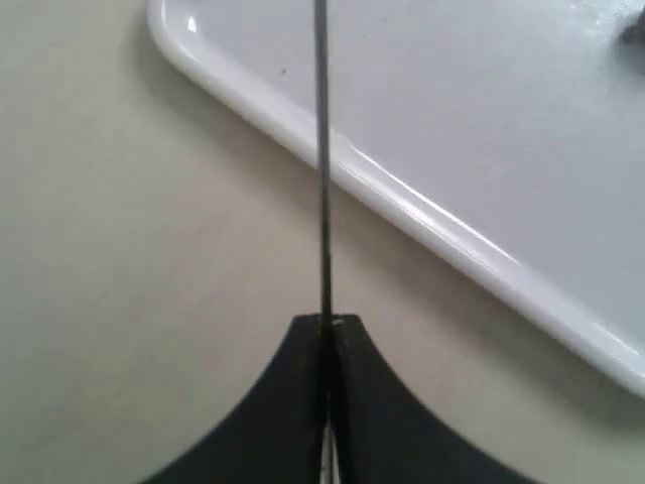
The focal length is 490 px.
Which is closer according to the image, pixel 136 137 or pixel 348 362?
pixel 348 362

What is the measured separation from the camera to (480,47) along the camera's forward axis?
205mm

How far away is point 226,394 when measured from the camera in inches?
7.04

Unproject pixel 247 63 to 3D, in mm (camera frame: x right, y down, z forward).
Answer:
(-30, -63, 201)

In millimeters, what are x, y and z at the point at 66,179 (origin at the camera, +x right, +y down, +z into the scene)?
(-98, -15, 192)

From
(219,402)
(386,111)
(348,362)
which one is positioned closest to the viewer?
(348,362)

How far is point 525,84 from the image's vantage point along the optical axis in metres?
0.202

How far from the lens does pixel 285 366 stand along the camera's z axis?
0.297ft

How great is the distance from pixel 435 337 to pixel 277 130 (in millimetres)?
98

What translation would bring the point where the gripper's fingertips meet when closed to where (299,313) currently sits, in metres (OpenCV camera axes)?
(-0.009, 0.003, 0.065)

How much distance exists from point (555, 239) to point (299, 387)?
0.143 meters

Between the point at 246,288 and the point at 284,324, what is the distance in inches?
0.77

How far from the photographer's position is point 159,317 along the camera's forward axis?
0.602 ft

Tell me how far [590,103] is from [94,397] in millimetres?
219

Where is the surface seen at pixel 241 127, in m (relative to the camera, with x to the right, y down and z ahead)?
(-0.032, -0.037, 0.198)

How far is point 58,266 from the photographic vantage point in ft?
0.611

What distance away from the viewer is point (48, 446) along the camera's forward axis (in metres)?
0.175

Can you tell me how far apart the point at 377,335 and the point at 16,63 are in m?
0.179

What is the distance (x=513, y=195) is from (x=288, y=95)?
0.317 ft

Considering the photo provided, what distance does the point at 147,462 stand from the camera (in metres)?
0.175

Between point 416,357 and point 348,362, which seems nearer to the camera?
point 348,362

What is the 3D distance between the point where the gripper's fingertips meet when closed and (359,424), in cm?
4.7

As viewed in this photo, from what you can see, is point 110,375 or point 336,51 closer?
point 110,375

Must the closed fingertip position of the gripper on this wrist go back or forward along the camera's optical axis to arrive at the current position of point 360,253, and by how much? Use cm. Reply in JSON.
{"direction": "forward", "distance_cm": 6.9}

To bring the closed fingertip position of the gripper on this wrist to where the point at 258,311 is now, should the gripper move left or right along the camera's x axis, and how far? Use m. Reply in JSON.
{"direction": "left", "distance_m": 0.025}

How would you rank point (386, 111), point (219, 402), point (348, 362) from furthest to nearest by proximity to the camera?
point (386, 111)
point (219, 402)
point (348, 362)

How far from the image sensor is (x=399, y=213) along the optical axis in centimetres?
18.5
